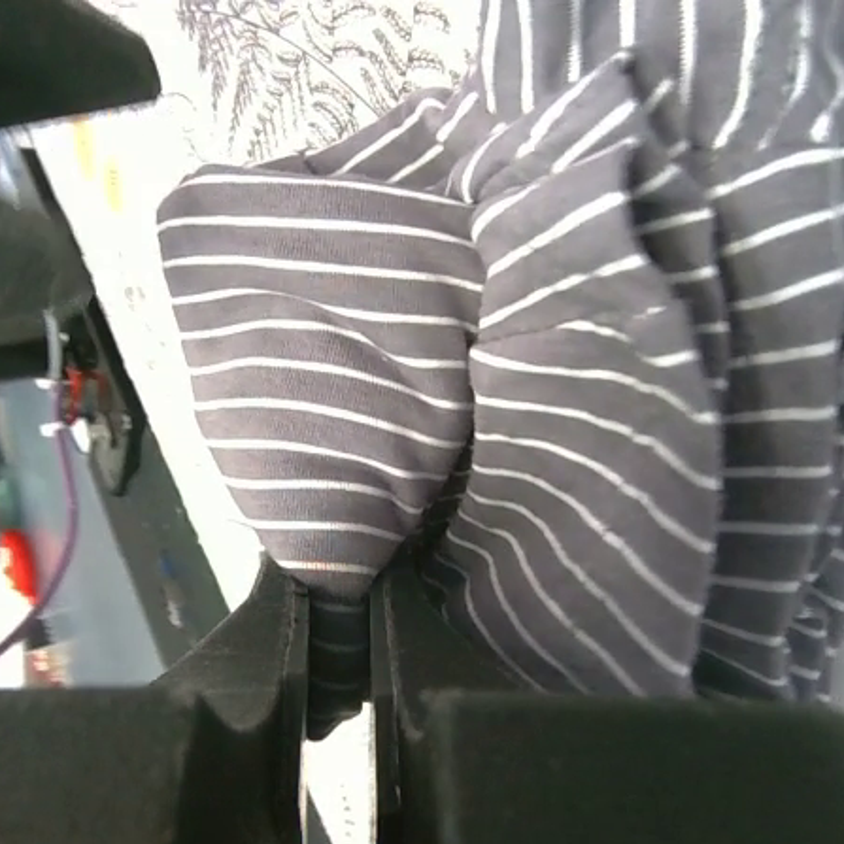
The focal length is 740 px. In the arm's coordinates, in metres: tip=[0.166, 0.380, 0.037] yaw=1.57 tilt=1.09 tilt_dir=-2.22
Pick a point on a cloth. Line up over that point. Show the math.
Cloth: pixel (539, 329)
Spot straight below the gripper: (434, 532)
Error right in the image ~ 0.045 m
Error up in the image ~ 0.050 m
Image right, in the arm's axes = (cos(yaw), sin(yaw)) = (cos(1.57), sin(1.57)) = (0.001, 1.000)
Image up, in the arm's axes = (-sin(yaw), cos(yaw)) = (-1.000, 0.001)
Move = error right * image right + error up * image up = 0.045 * (0.001, 1.000) + 0.050 * (-1.000, 0.001) = (-0.050, 0.045) m
New position = tip + move = (0.166, 0.380) + (-0.050, 0.045) = (0.116, 0.425) m
Distance to move = sqrt((-0.050)**2 + 0.045**2) = 0.067 m
Lined up to begin with (within 0.02 m)? 0.067 >= 0.02, so no
